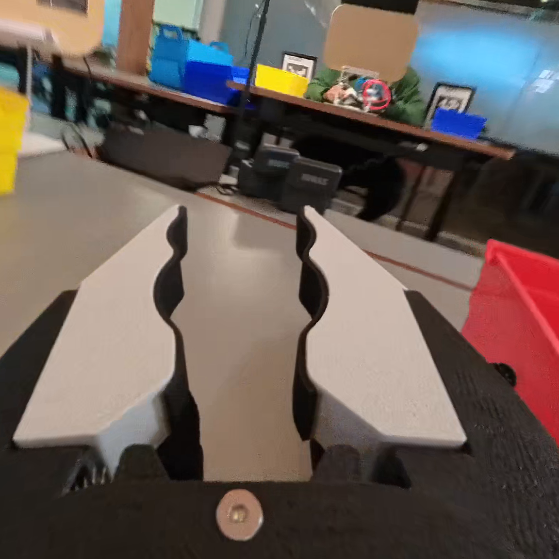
In this image, the depth of point (369, 477) is roughly 0.07 meters.
Point (246, 139) has a depth from the camera of 2.08 meters.
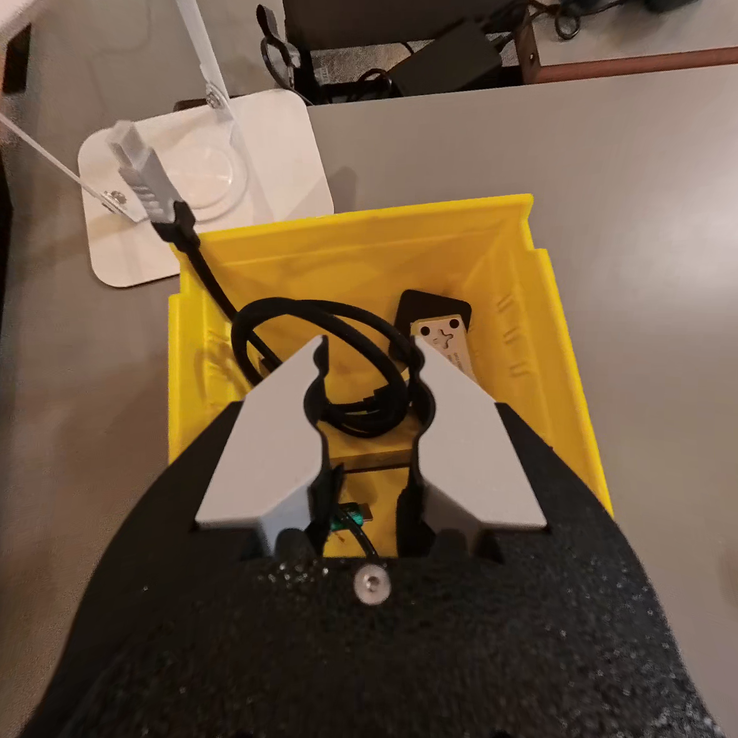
In this image, the depth of point (646, 325) is roughly 0.27 meters.
Point (403, 3) has a depth from the camera of 0.32 meters.
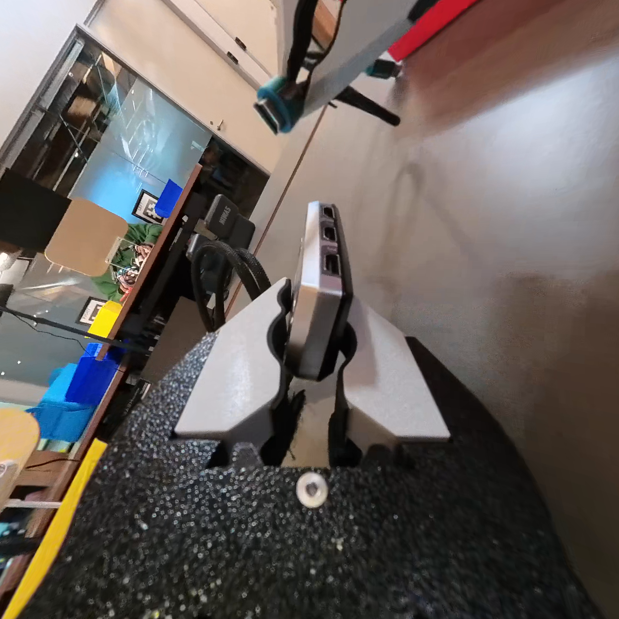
In this image, the depth of point (571, 138) is roughly 0.12 meters.
Point (164, 356) has a depth from the camera of 0.50 meters.
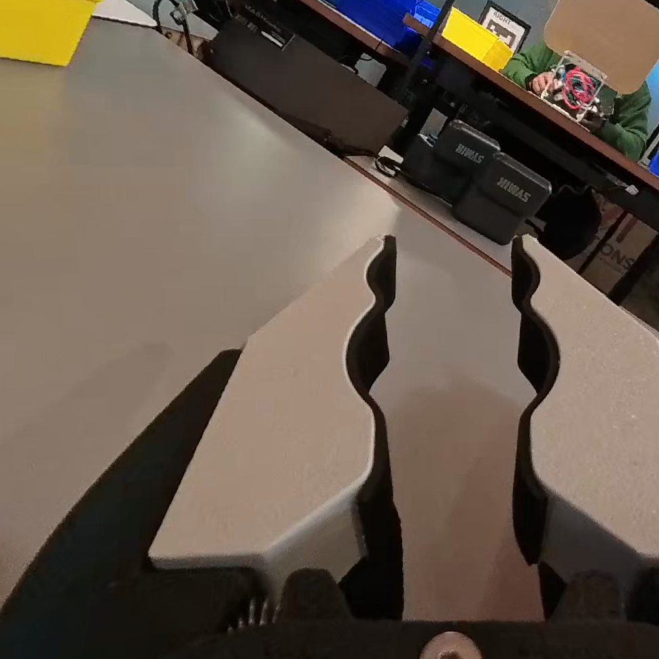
In this image, the depth of point (174, 538) is roughly 0.07 meters.
Point (211, 409) has a depth from the camera of 0.09 meters.
